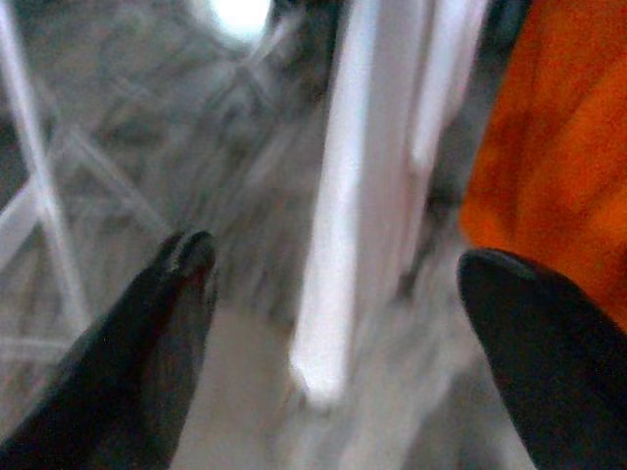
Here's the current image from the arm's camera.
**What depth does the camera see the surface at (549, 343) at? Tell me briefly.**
Close to 6.9cm.

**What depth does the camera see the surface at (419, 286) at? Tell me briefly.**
Close to 79.9cm.

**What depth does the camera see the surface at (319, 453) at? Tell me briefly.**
Close to 62.2cm.

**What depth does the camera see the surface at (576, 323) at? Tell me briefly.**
Close to 6.6cm.

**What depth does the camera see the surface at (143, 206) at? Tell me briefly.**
Close to 87.6cm.

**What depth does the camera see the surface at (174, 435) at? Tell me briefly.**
Close to 7.3cm.

